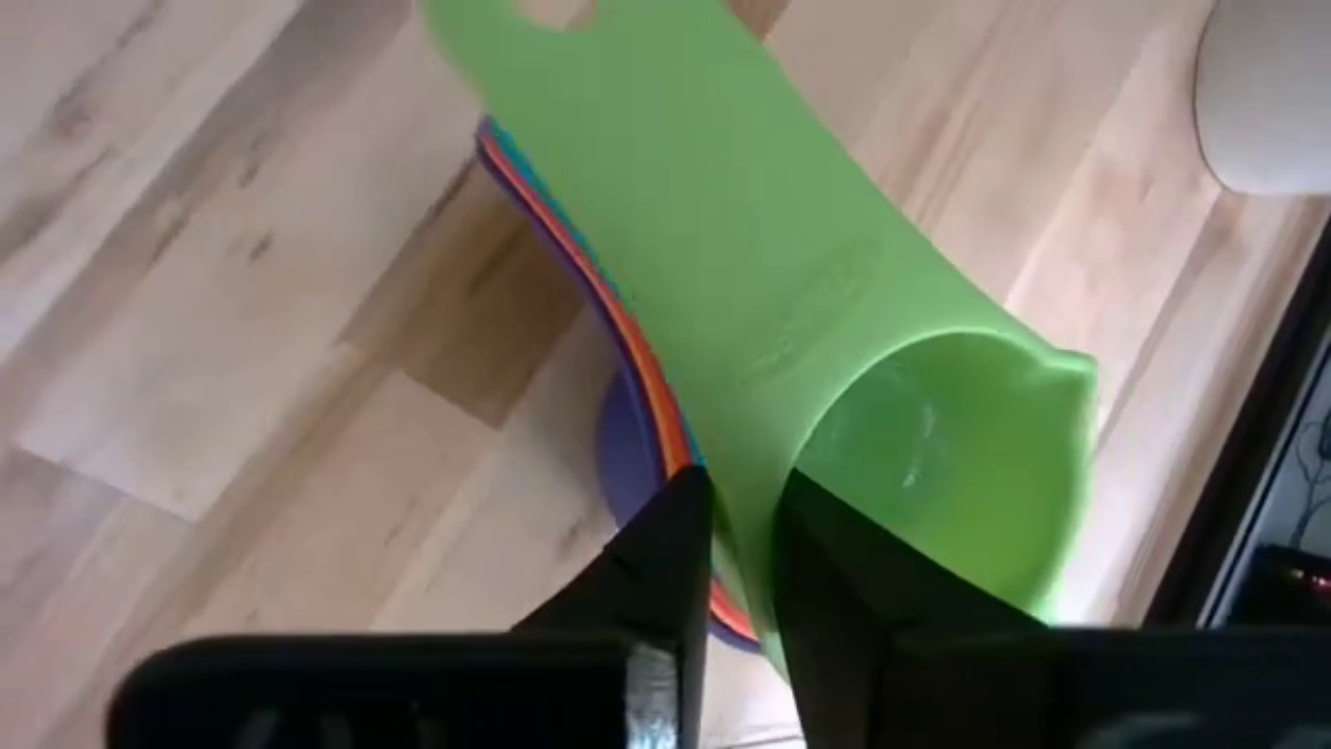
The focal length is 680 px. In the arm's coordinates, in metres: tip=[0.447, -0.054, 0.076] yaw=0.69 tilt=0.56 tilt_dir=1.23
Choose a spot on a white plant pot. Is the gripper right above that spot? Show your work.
White plant pot: pixel (1263, 59)
Where the gripper would land: (611, 434)
Gap right in the picture ≈ 0.278 m
Gap up in the picture ≈ 0.132 m
Picture right, in the arm's axes = (cos(yaw), sin(yaw)) = (cos(0.69), sin(0.69)) = (0.771, 0.637)
Picture up, in the arm's axes = (-sin(yaw), cos(yaw)) = (-0.637, 0.771)
Move = gap right × picture right + gap up × picture up = 0.278 × (0.771, 0.637) + 0.132 × (-0.637, 0.771) = (0.130, 0.279) m
Goal = tip + move = (0.447, -0.054) + (0.130, 0.279) = (0.577, 0.225) m
Length of the move = √(0.130² + 0.279²) = 0.308 m
Lined up (within 0.02 m)? 0.308 ≥ 0.02, so no
